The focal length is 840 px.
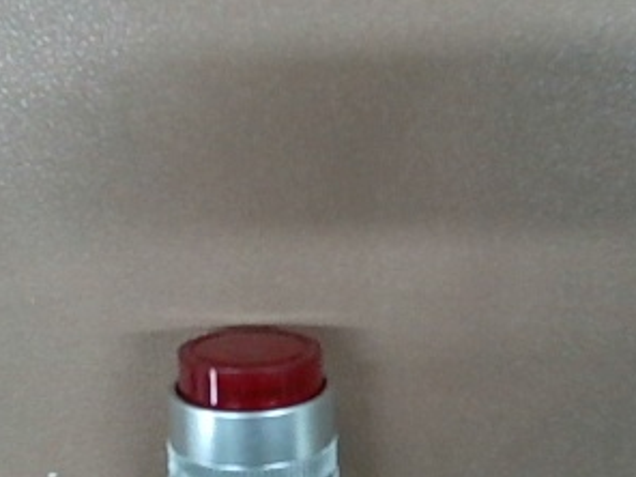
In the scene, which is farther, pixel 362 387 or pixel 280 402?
pixel 362 387

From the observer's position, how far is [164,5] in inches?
5.43

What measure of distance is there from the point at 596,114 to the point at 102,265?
3.50 inches

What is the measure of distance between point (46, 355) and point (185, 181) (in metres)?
0.040

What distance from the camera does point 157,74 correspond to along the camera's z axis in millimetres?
140

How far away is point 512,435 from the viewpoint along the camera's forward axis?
0.501ft

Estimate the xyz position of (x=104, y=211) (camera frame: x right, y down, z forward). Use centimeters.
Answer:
(-3.7, -0.5, 14.3)

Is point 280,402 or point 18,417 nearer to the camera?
point 280,402

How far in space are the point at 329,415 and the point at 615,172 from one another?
0.065 meters

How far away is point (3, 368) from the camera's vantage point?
0.484 ft

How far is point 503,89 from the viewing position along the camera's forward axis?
0.142 meters

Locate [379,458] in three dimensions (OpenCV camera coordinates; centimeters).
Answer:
(1.1, 4.1, 15.3)

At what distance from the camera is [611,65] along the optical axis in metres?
0.142

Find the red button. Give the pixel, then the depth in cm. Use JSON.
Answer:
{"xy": [248, 368], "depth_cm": 12.5}

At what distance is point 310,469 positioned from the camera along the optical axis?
0.128m

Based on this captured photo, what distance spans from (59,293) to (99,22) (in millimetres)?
47

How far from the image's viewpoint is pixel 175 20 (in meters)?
0.138
